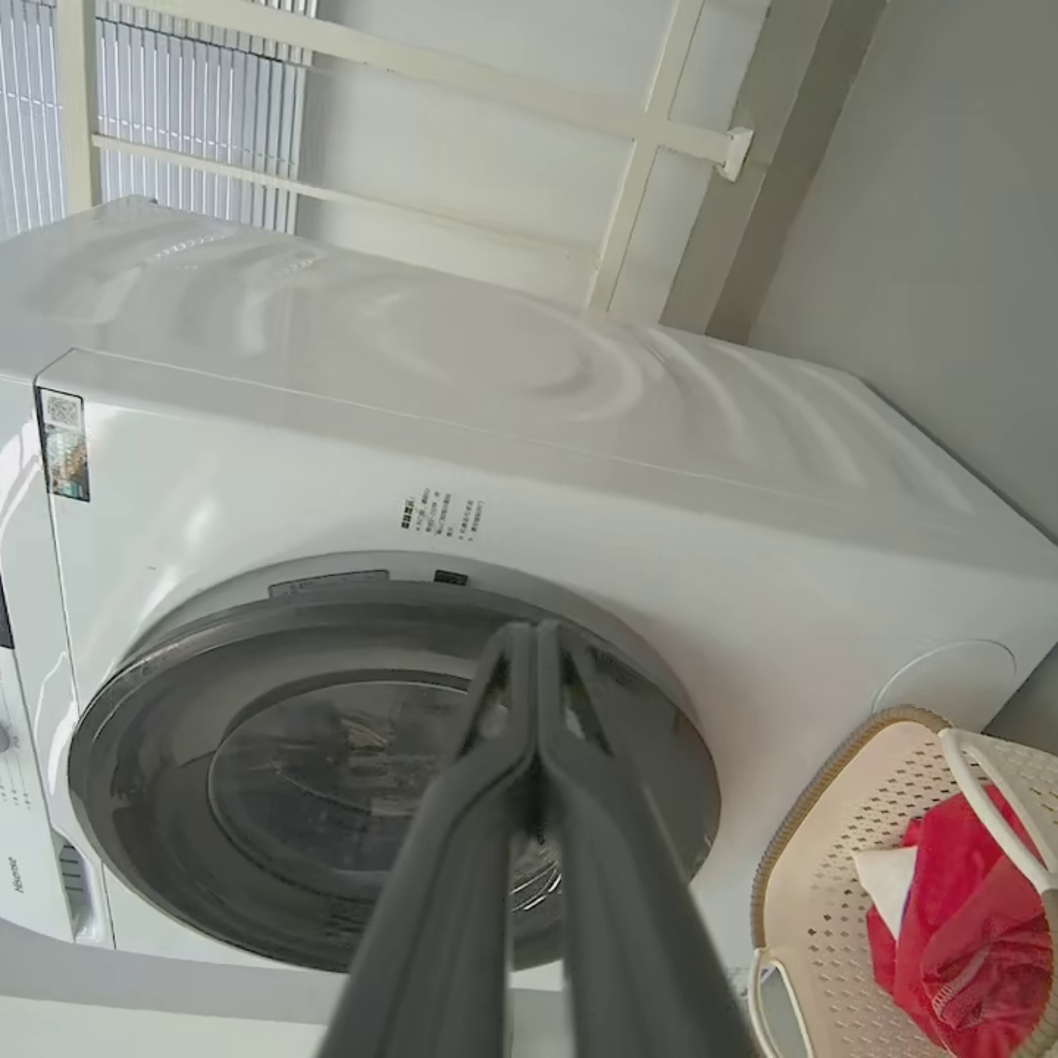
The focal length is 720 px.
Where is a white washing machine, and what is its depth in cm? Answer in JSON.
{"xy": [250, 457], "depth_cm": 40.6}
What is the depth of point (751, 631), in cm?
47.7
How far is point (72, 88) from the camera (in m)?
1.03
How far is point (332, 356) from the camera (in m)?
0.50
